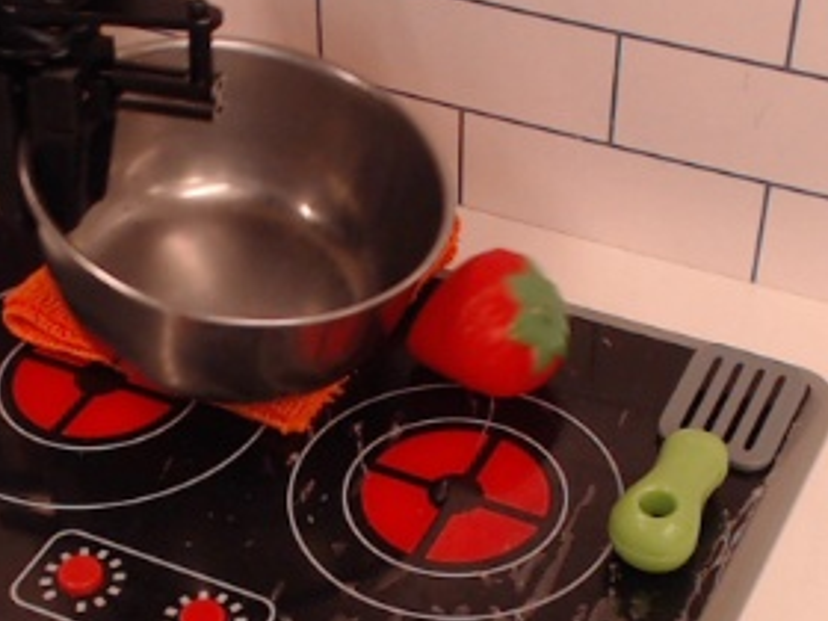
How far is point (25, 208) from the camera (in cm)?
51.2
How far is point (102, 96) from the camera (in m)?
0.487
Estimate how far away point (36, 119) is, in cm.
50.9
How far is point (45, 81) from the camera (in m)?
0.477
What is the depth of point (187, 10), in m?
0.472
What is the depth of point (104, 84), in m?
0.484
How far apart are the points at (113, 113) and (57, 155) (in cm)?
2.1
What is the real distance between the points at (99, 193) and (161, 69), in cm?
5.0
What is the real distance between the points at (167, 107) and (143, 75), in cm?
1.0
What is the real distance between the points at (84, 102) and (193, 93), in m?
0.029
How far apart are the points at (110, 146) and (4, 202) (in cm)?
3.4
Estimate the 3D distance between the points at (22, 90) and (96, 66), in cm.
2.6
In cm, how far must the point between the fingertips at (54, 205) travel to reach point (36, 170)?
1.1
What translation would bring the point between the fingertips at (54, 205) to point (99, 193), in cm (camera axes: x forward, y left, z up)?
0.3, -1.2, 0.4
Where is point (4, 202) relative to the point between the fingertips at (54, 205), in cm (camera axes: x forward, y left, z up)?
-1.2, 1.2, -0.1
